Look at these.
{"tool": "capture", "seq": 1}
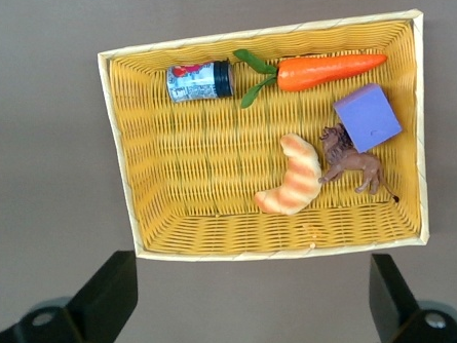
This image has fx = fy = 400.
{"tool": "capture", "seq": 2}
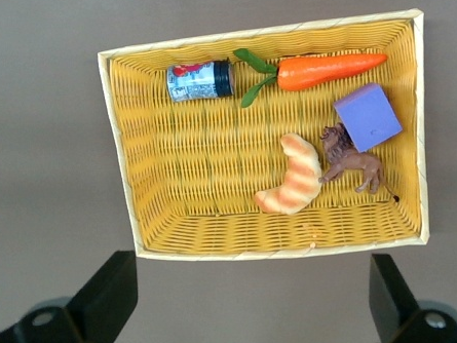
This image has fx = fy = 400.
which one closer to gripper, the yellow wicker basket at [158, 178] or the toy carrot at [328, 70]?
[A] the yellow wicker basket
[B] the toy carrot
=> B
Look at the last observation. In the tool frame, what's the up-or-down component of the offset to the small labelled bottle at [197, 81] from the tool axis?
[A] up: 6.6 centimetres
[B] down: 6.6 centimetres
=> A
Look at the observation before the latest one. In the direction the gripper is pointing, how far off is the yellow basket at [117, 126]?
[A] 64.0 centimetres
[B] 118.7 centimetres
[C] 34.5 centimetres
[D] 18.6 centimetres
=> C
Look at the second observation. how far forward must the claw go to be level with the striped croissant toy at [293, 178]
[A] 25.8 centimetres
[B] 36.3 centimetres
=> B
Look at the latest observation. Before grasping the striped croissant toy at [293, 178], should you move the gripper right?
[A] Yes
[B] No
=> A
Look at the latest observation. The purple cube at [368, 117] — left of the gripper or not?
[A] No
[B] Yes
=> A
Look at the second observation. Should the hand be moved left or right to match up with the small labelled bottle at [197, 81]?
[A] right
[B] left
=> B
